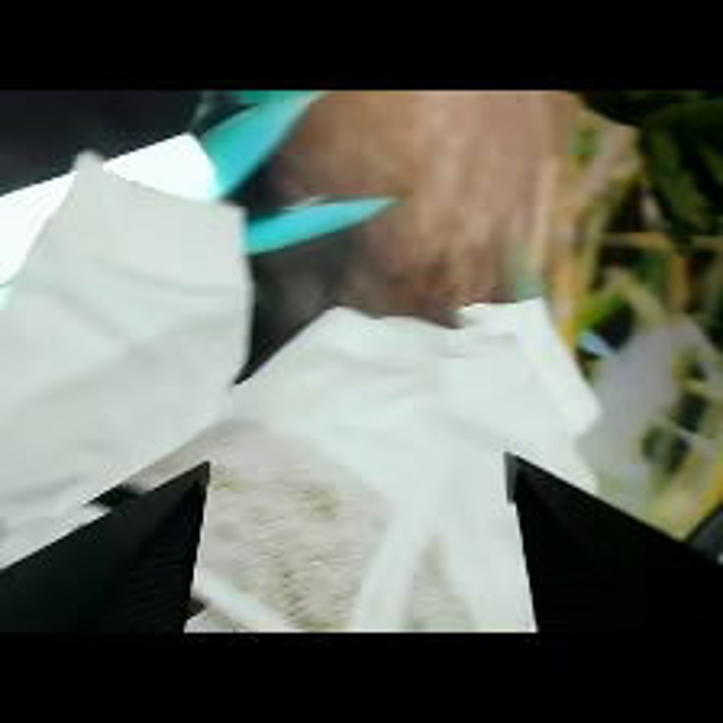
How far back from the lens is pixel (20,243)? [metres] around 0.375 metres
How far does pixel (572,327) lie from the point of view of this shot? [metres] around 0.524 metres
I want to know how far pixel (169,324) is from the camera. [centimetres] around 39.9 centimetres
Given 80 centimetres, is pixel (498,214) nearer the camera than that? yes
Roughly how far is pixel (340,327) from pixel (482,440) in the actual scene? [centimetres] around 11.1 centimetres
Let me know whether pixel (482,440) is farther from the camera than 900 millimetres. no
